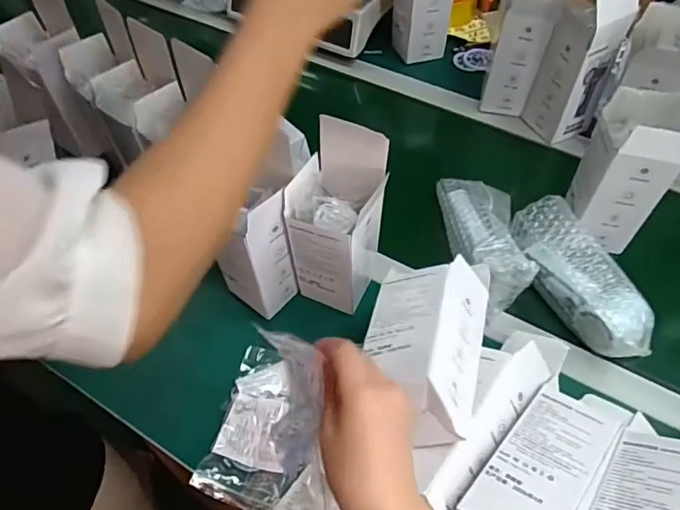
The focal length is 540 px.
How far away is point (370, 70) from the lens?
0.927 meters

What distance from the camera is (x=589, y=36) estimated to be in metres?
0.669

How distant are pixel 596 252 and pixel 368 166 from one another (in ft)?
0.946

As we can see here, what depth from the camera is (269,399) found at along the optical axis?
57.5cm

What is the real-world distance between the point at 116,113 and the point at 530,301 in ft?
1.843

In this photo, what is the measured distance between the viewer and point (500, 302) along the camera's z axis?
645 mm

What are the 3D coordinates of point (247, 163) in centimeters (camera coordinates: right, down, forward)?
(-5.5, -5.4, 31.9)

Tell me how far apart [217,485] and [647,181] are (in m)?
0.558

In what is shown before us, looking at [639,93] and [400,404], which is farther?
[639,93]

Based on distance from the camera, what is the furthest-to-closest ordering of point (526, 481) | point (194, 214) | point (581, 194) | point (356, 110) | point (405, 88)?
point (356, 110)
point (405, 88)
point (581, 194)
point (526, 481)
point (194, 214)

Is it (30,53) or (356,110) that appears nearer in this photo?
(30,53)

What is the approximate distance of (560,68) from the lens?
0.733m

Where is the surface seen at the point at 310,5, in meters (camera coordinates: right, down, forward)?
(-0.019, -0.165, 0.354)

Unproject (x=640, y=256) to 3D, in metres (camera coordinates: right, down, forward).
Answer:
(0.491, 0.003, 0.877)

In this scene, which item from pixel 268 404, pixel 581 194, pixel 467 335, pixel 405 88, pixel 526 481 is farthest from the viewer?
pixel 405 88

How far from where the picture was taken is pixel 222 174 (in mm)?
306

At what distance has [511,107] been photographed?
0.837m

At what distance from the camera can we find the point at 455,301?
500mm

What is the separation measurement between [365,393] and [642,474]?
262 mm

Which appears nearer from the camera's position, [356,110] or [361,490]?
[361,490]

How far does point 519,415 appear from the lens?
491mm

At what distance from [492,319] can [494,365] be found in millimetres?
154

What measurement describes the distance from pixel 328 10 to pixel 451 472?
0.364m
